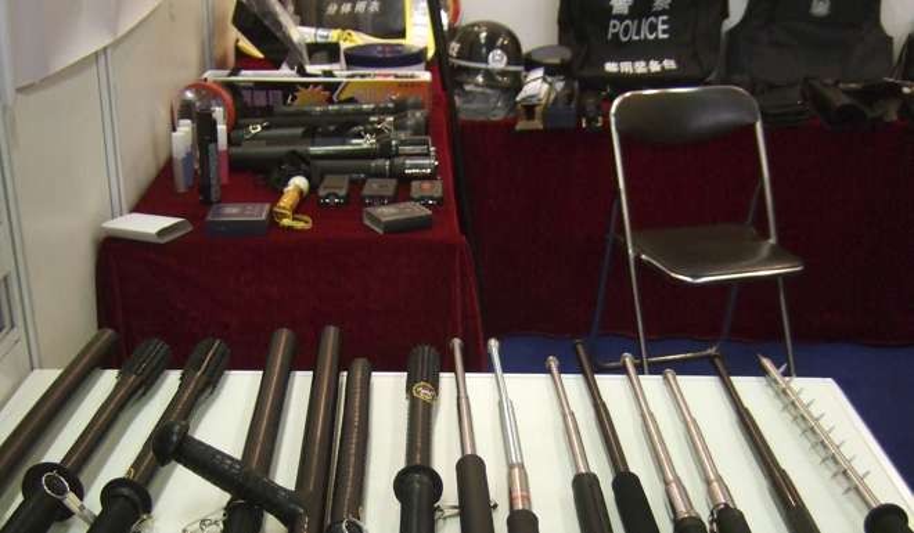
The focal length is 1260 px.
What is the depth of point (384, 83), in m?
3.43
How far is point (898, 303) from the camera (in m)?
4.04
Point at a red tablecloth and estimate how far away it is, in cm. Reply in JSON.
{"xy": [294, 278], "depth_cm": 262.8}
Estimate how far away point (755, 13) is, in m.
4.35
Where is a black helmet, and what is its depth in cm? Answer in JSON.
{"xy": [486, 56], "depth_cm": 402.2}
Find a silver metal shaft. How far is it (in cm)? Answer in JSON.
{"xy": [510, 438], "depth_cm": 199.5}
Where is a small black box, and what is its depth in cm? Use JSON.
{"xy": [396, 218], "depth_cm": 263.1}
